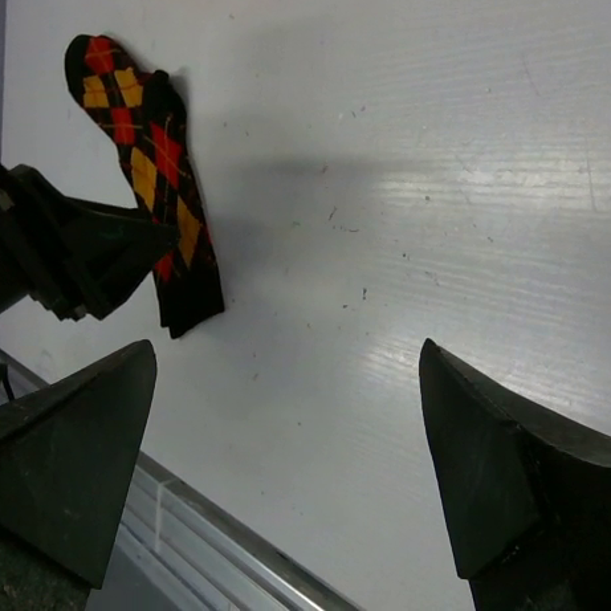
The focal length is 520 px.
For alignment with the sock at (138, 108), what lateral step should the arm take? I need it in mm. 135 millimeters left, more or less.
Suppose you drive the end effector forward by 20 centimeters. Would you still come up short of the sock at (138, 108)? yes
